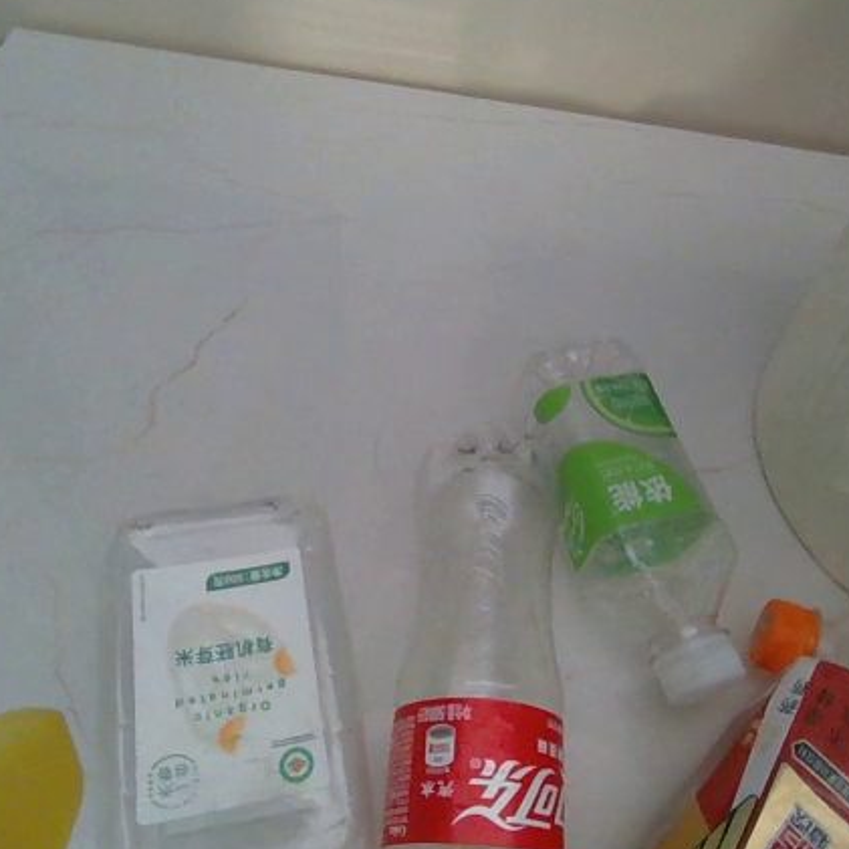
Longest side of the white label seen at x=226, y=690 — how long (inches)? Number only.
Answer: 3.3
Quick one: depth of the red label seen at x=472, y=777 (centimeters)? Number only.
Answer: 25.3
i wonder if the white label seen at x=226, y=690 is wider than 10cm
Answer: no
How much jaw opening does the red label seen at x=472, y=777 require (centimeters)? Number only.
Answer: 5.8
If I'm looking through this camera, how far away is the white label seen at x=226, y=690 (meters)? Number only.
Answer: 0.268
